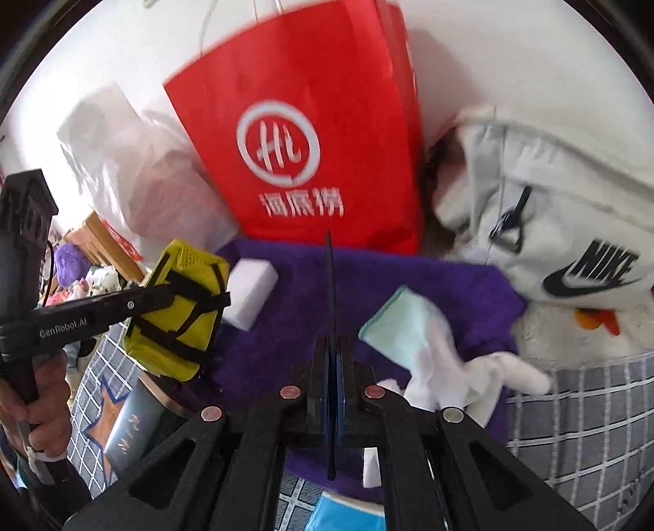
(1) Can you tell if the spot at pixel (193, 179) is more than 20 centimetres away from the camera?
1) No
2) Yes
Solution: 2
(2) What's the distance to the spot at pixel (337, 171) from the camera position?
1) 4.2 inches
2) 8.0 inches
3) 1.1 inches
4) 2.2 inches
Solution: 2
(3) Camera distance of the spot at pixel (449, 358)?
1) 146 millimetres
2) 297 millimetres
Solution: 1
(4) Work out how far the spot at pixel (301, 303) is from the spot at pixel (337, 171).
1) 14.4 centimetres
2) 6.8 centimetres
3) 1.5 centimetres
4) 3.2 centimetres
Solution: 1
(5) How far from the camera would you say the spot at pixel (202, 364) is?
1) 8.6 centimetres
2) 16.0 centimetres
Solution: 2
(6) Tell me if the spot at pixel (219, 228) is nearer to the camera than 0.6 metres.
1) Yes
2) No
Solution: 1
